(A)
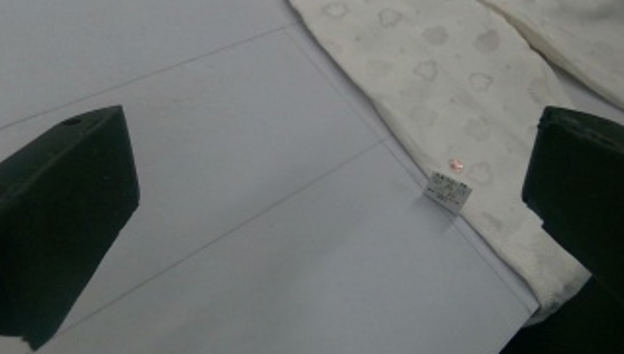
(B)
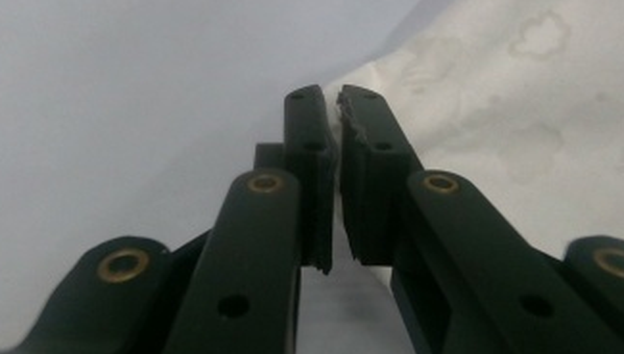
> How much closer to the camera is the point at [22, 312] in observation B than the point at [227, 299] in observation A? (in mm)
53 mm
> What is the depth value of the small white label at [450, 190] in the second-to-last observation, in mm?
~200 mm
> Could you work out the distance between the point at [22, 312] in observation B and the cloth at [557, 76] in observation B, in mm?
~157 mm
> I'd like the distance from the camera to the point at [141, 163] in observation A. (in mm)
~184 mm
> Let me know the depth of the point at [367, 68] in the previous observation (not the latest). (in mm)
~242 mm
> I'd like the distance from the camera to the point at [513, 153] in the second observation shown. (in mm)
~105 mm
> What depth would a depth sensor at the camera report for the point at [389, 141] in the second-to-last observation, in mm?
~224 mm
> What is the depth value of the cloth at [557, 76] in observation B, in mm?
~108 mm
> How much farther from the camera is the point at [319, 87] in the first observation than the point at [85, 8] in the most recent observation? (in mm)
92 mm
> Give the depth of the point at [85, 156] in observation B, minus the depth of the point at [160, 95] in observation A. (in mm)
-79 mm
